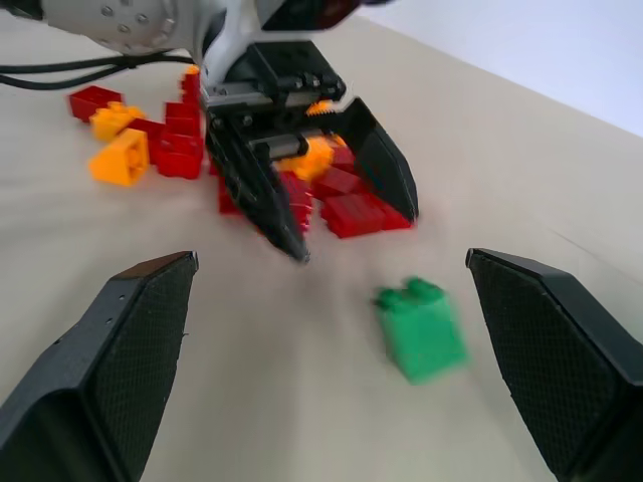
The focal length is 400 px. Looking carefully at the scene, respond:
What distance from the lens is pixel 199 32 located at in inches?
8.84

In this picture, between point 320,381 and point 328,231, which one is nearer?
point 320,381

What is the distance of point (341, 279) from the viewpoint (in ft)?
0.823

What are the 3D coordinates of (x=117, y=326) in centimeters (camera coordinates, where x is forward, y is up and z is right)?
(6.4, -1.4, -3.2)

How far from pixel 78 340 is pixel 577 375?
0.262 ft

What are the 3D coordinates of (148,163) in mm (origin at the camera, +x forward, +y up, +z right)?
(304, 58, -129)

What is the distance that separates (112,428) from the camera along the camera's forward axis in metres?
0.061

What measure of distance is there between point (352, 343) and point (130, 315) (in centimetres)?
16.4

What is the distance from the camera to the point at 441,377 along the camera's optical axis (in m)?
0.208

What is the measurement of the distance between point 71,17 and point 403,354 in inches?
9.99

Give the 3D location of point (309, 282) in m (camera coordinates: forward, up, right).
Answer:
(0.245, -0.027, -0.003)

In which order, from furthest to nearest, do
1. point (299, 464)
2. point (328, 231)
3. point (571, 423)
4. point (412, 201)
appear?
point (328, 231)
point (412, 201)
point (299, 464)
point (571, 423)

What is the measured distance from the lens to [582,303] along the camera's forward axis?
6.9 cm

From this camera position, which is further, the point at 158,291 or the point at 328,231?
the point at 328,231

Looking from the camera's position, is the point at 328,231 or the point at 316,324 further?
the point at 328,231

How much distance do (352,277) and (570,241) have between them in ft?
0.677

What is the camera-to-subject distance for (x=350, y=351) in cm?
21.3

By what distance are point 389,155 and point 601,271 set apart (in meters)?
0.216

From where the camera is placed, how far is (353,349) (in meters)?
0.214

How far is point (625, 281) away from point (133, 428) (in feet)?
1.168

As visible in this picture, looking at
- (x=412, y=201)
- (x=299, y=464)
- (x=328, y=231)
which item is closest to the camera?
(x=299, y=464)

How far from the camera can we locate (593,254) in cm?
32.1

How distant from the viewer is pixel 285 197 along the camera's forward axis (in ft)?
0.575
